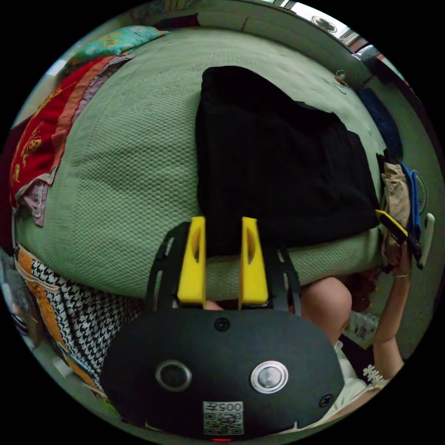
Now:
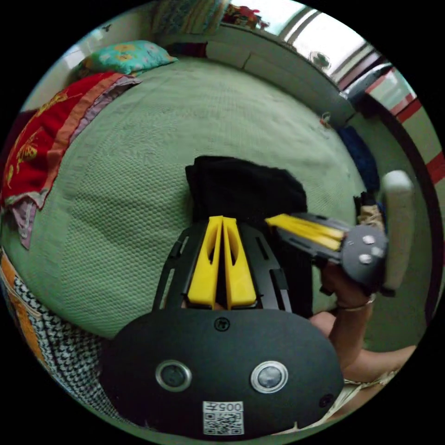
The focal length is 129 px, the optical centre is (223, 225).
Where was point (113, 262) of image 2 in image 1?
[119, 208]
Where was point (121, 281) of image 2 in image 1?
[127, 226]
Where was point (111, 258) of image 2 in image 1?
[117, 205]
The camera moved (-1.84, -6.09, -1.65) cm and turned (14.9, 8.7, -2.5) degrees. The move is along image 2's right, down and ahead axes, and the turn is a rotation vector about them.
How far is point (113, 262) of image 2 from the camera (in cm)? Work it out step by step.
Match in image 1: (119, 208)
Lens distortion: too large to triangulate
Depth ≈ 18.4 cm
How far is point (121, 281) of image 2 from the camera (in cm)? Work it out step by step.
Match in image 1: (127, 226)
Lens distortion: too large to triangulate
Depth ≈ 18.0 cm
